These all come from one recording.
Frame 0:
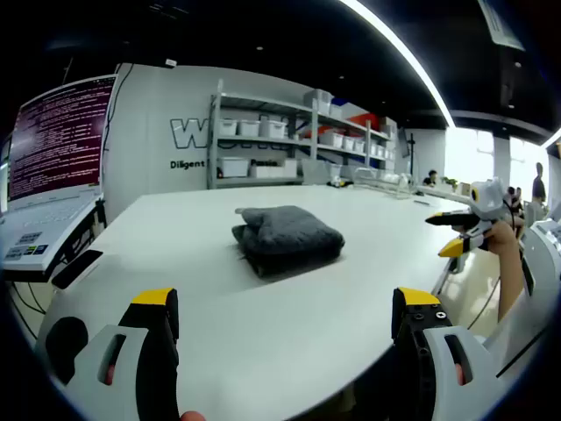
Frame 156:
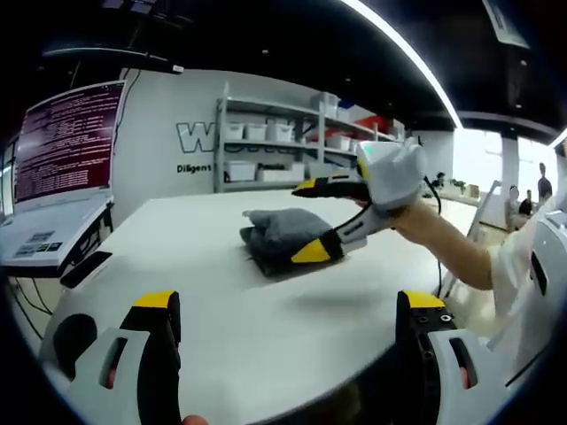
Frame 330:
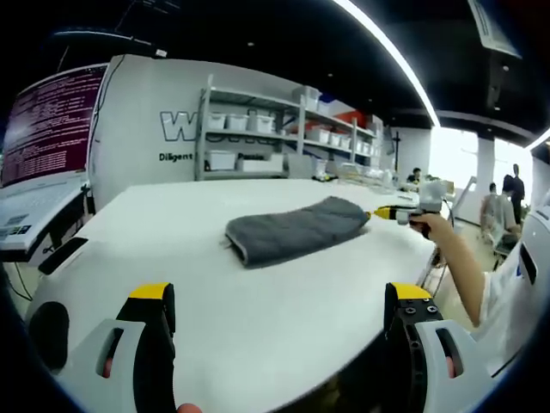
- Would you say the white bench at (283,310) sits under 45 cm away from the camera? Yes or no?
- Yes.
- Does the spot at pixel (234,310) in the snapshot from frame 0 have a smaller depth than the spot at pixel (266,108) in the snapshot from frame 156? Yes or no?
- Yes.
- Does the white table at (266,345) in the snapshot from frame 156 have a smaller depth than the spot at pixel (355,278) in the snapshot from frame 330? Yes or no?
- Yes.
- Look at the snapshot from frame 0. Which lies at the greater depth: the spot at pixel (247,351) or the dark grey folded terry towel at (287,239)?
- The dark grey folded terry towel at (287,239).
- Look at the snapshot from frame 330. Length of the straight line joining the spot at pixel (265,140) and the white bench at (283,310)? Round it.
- 325 cm.
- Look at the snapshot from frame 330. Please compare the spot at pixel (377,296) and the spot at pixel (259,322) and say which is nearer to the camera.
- The spot at pixel (259,322).
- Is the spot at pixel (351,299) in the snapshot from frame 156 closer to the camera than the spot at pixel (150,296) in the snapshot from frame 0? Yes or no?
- No.
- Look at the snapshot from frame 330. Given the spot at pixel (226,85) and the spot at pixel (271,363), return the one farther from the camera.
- The spot at pixel (226,85).
